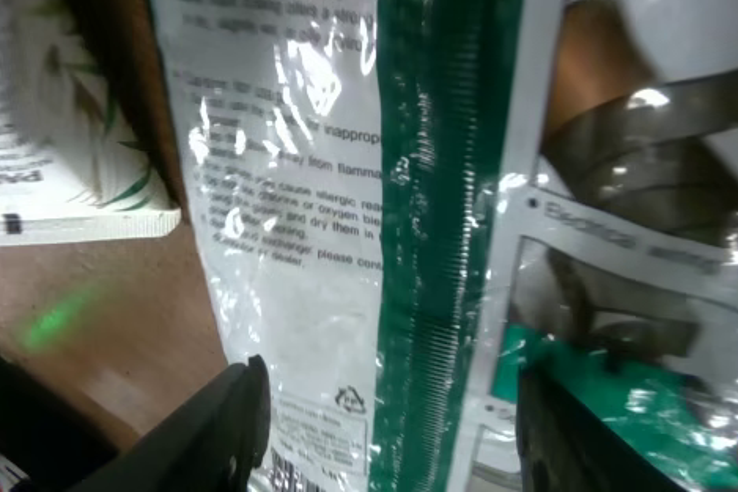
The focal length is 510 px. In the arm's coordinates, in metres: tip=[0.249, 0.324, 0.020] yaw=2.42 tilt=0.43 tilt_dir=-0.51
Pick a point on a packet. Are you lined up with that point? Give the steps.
Packet: at (420, 253)
Where the gripper would land: (423, 315)
Gap right in the picture ≈ -0.001 m
Gap up in the picture ≈ 0.016 m
Picture right, in the arm's axes = (cos(yaw), sin(yaw)) = (cos(2.42), sin(2.42)) = (-0.751, 0.661)
Picture up, in the arm's axes = (-sin(yaw), cos(yaw)) = (-0.661, -0.751)
Move = gap right × picture right + gap up × picture up = -0.001 × (-0.751, 0.661) + 0.016 × (-0.661, -0.751) = (-0.010, -0.013) m
Target = tip + move = (0.249, 0.324) + (-0.010, -0.013) = (0.239, 0.311) m
Length of the move = √((-0.010)² + (-0.013)²) = 0.016 m
Lined up (within 0.02 m)? 0.016 < 0.02, so yes
